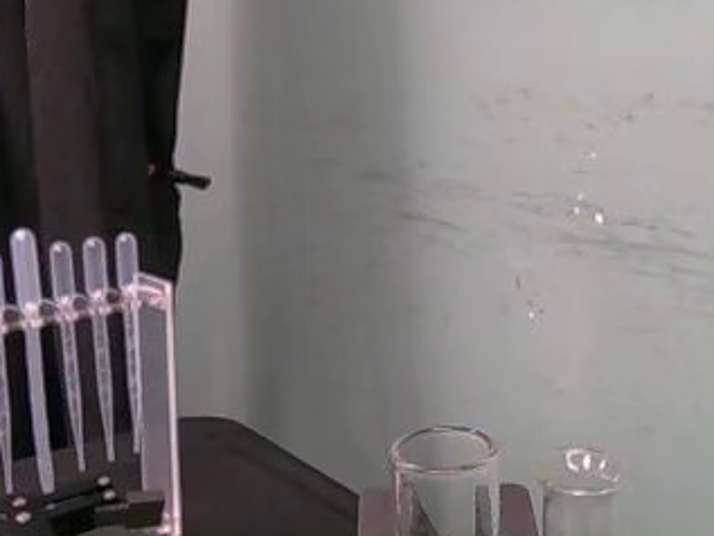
Work out how far pixel 109,21 is from pixel 586,206. I need it in mm. Don't use digits.
Answer:
Five hundred forty-seven millimetres.
I want to know how far pixel 298,408 is from the camera. I need it in mm. Don't use digits.
Answer:
One thousand three hundred forty-six millimetres.
How much more distant from the viewpoint is pixel 109,21 than pixel 602,197? I need it in mm. Don't use digits.
Answer:
One hundred forty millimetres.
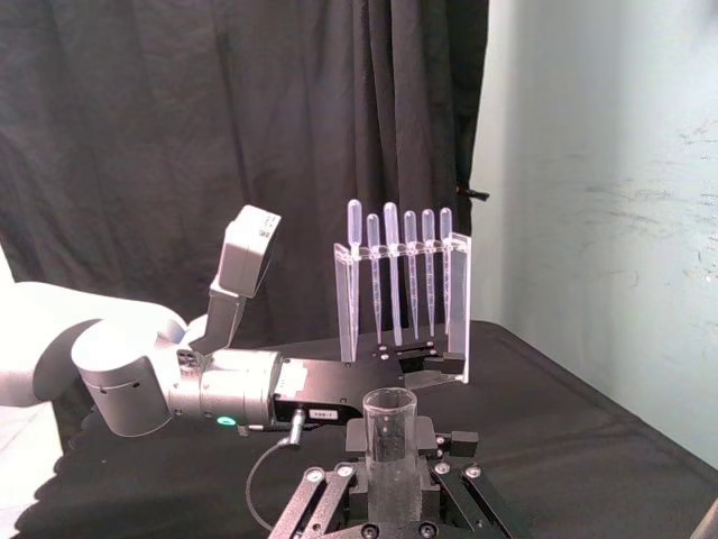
Work out how far pixel 51,400 is from pixel 153,137. I need it in mm. Don't use digits.
Answer:
Nine hundred nineteen millimetres.
I want to know how far pixel 588,124 is from the camera. I need it in mm. Don't use digits.
Answer:
Eight hundred eighty-one millimetres.
How much more distant from the viewpoint is pixel 153,137 than pixel 619,88? I need it in mm. Don't use digits.
Answer:
Three hundred thirteen millimetres.
